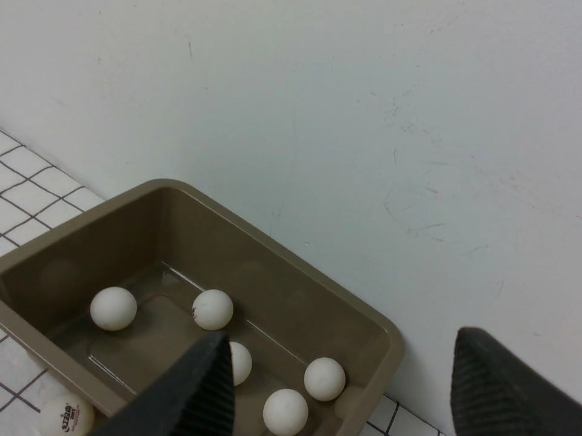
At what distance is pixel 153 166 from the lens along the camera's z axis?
1.977 feet

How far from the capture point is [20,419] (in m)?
0.447

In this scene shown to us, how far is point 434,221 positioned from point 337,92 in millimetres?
135

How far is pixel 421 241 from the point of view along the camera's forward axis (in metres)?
0.472

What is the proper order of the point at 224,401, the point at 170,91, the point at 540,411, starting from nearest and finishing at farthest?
the point at 540,411, the point at 224,401, the point at 170,91

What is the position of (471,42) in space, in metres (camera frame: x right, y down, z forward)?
(0.126, -0.123, 0.381)

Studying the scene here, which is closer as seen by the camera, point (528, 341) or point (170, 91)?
point (528, 341)

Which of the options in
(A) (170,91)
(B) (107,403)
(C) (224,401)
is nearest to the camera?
(C) (224,401)

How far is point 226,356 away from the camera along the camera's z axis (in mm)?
107

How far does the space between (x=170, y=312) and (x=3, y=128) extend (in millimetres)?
337

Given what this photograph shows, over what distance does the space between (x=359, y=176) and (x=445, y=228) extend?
0.086 meters

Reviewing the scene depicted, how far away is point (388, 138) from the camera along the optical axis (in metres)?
0.446

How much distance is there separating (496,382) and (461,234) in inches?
14.71

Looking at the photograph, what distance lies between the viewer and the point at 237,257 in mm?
557

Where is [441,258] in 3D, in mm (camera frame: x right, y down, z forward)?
(130, 35, 469)

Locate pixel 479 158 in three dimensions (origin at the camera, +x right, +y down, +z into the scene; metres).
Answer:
(0.144, -0.045, 0.413)

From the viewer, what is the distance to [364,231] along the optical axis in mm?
499

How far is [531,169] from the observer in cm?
39.7

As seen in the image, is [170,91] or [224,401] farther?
[170,91]

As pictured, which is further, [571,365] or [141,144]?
[141,144]

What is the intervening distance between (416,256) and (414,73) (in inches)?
6.32

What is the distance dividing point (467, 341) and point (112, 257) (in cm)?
49.1

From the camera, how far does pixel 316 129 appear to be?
1.566ft
